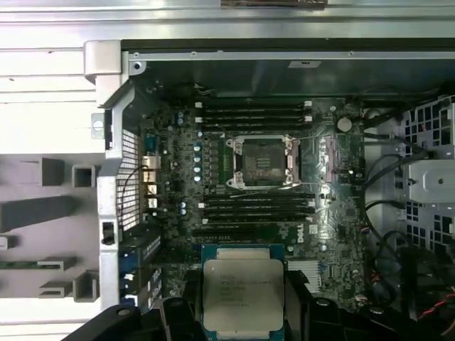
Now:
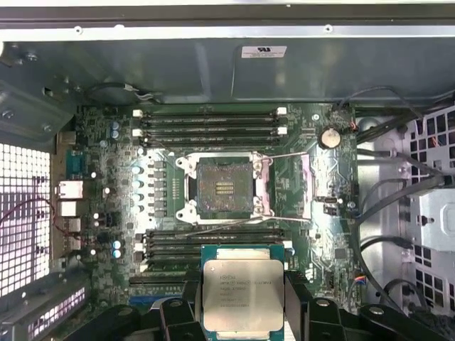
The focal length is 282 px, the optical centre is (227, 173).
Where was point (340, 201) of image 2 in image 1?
[351, 172]
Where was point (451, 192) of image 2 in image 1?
[433, 162]
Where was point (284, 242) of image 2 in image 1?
[308, 202]
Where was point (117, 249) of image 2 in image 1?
[183, 208]
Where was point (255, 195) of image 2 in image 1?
[287, 168]
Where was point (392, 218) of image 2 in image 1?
[390, 186]
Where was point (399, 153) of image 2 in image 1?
[396, 136]
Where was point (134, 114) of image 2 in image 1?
[196, 106]
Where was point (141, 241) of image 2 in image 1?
[203, 201]
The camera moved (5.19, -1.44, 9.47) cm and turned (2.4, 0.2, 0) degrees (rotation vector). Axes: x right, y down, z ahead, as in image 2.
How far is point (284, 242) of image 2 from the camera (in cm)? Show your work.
Match in image 1: (308, 202)
Lens distortion: small
With the camera's turn undone = (308, 202) rotated by (-2.4, -0.2, 0) degrees = (307, 214)
Parallax in y = 214 - 242 = -28 px
Pixels from centre = 214 - 173 = 41 px
Depth = (focal length × move down - pixels from centre × move ahead) / parallax = (282 × (-1.44) - 41 × 9.47) / (-28) = (-406.08 - 388.27) / (-28) = -794.35 / (-28) = 28.4 cm
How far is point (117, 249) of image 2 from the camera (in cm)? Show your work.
Match in image 1: (183, 208)
Lens distortion: small
With the camera's turn undone = (183, 208) rotated by (-2.4, -0.2, 0) degrees = (182, 220)
Parallax in x = 182 - 117 = 65 px
Pixels from centre = 182 - 227 = -45 px
Depth = (focal length × move right - pixels from centre × move ahead) / parallax = (282 × 5.19 - (-45) × 9.47) / 65 = (1463.58 - (-426.15)) / 65 = 1889.73 / 65 = 29.1 cm
